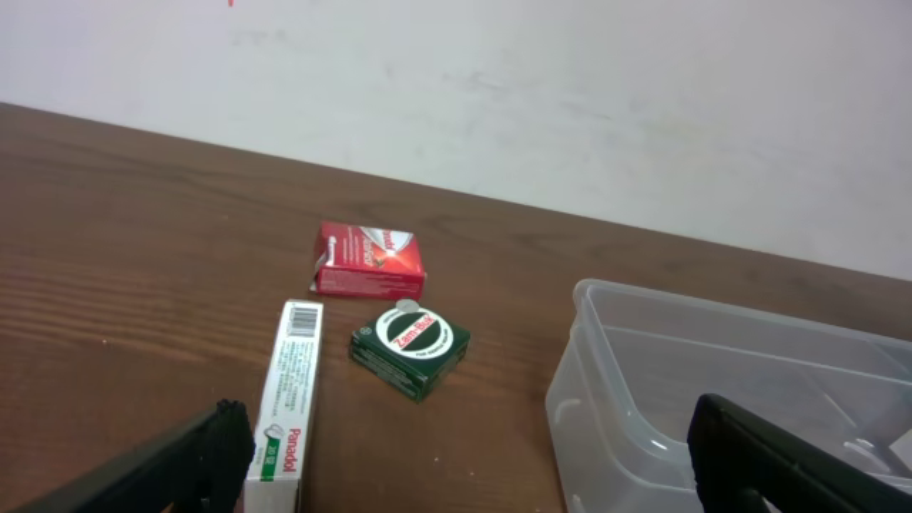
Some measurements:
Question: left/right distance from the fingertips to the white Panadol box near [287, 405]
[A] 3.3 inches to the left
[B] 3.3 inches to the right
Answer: [A] 3.3 inches to the left

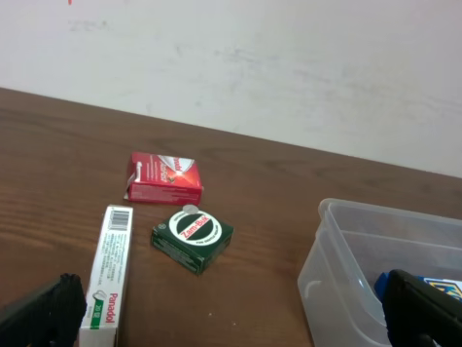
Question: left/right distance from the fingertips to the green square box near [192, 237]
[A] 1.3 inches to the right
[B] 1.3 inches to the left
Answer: [B] 1.3 inches to the left

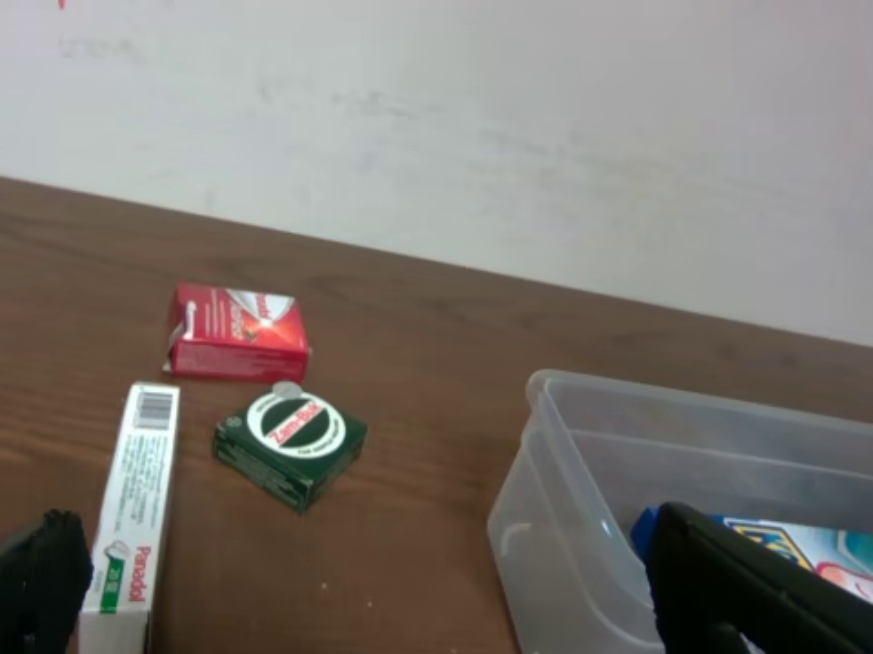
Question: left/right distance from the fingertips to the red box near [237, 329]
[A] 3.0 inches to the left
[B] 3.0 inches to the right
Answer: [A] 3.0 inches to the left

